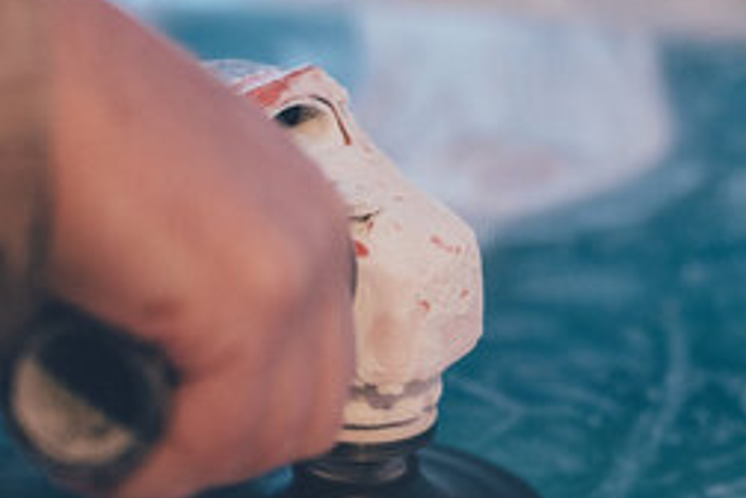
the black handle grip depth (from camera) (inches) = 18
the point at [214, 191] z distance from camera (inches) = 17
the point at [146, 226] camera distance (inches) = 17
closer: the point at [652, 484] or the point at [51, 431] = point at [51, 431]
distance between the point at [214, 191] and the black handle grip at [87, 398] (inches) = 2
